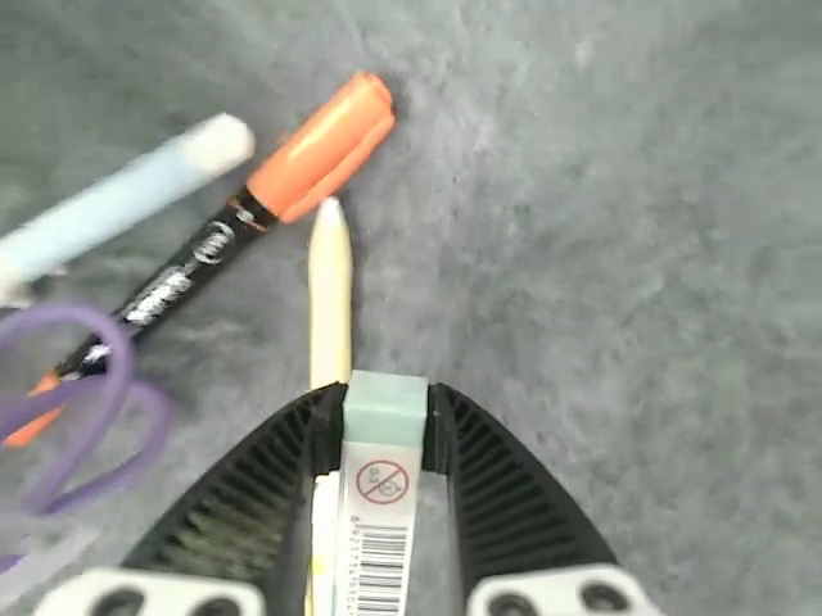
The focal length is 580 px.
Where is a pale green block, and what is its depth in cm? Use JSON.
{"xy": [383, 417], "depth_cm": 11.9}
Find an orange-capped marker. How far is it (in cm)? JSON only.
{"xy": [229, 229], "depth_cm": 14.3}
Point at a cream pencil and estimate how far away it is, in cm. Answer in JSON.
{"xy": [332, 295], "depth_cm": 15.0}
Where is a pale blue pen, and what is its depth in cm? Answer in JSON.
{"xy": [123, 207], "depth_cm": 14.3}
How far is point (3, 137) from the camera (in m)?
0.147
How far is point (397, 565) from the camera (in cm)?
13.1
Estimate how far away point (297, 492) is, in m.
0.096
